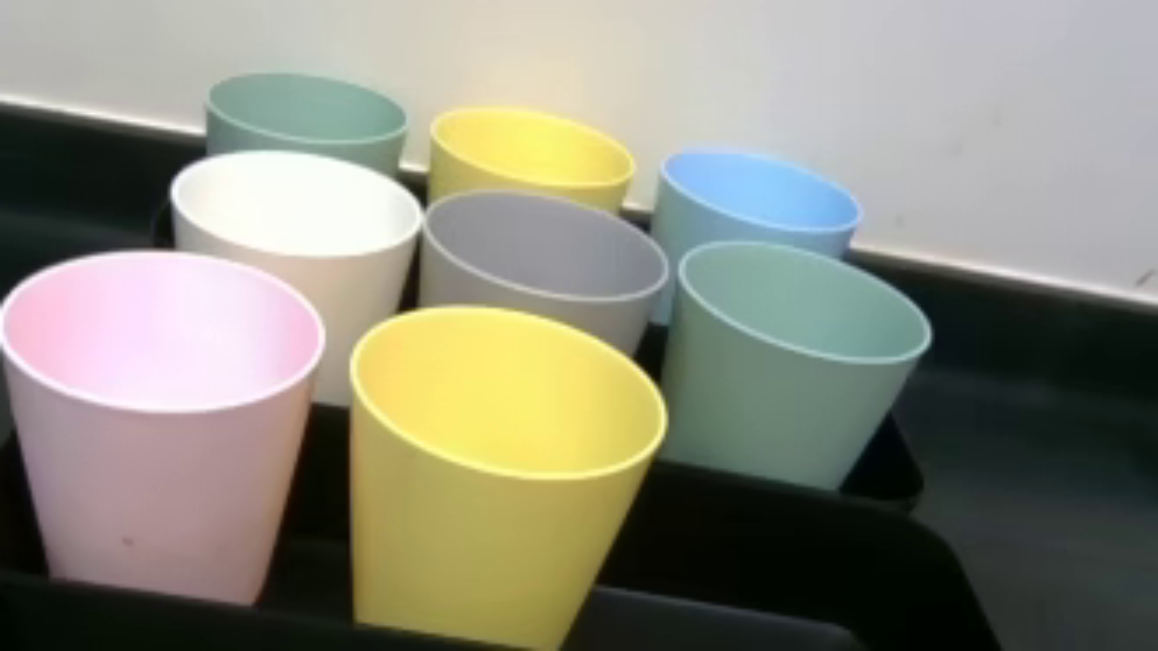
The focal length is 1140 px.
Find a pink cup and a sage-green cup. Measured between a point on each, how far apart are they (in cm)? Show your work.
Pink cup: at (159, 341), depth ≈ 30.1 cm
Sage-green cup: at (774, 362), depth ≈ 31.7 cm
Gap across the image ≈ 16.8 cm
Depth gap = 31.7 − 30.1 = 1.6 cm
Straight-line distance = √(gap across the image² + depth gap²) = √(16.8² + 1.6²) = 16.9 cm
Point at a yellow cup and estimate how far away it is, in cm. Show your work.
Pixel: (509, 418)
Opposite edges: (470, 639), (521, 314)
Apparent size = √((521 − 470)² + (639 − 314)²) = 329 px
True size ≈ 8.6 cm
Depth = focal length × true size / apparent size = 1140 × 8.6 / 329 = 29.8 cm
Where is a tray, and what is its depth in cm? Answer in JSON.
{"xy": [743, 568], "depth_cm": 34.2}
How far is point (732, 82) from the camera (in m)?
0.452
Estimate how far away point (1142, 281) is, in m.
0.484
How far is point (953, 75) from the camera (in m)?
0.446
